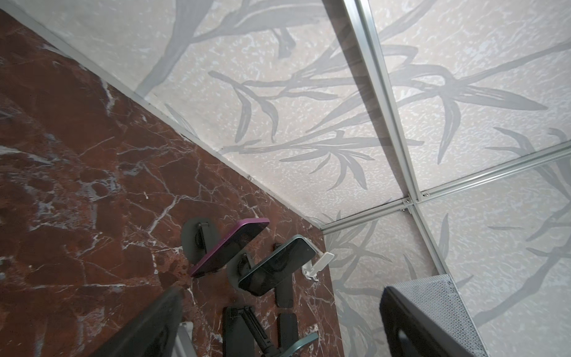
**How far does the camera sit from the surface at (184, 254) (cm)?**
approx. 34.9 centimetres

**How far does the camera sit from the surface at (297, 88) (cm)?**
approx. 43.9 centimetres

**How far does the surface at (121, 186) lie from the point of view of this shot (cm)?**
approx. 30.6 centimetres

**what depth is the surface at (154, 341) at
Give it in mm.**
approx. 75 millimetres

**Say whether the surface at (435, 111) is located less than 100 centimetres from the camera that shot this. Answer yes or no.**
yes

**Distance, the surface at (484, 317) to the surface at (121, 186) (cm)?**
approx. 91.7 centimetres

